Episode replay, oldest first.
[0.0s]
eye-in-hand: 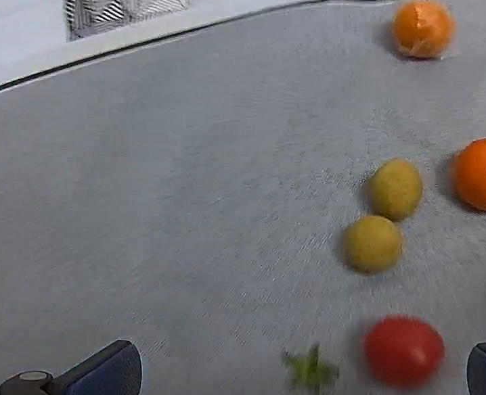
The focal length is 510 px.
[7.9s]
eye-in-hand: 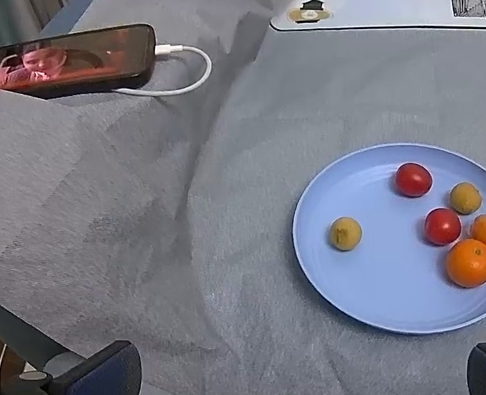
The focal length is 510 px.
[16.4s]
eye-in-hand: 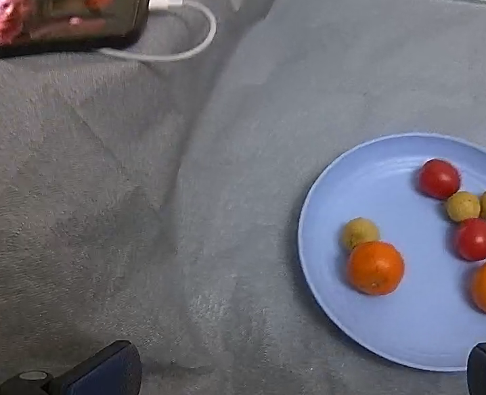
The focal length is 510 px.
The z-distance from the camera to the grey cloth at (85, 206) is 263 millimetres.
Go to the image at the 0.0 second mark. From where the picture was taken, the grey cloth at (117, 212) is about 266 millimetres away.
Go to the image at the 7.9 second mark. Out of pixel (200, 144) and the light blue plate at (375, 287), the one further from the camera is pixel (200, 144).
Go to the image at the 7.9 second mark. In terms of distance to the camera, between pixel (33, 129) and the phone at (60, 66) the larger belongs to the phone at (60, 66).
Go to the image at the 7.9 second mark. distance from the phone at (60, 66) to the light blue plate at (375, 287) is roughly 311 millimetres
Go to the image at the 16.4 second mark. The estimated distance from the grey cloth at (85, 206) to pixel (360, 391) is 206 millimetres.
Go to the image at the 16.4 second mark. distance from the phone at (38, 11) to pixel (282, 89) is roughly 239 millimetres
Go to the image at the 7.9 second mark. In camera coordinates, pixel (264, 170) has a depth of 485 millimetres.
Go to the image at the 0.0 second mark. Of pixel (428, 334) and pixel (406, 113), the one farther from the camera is pixel (406, 113).
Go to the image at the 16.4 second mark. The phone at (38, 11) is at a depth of 307 millimetres.
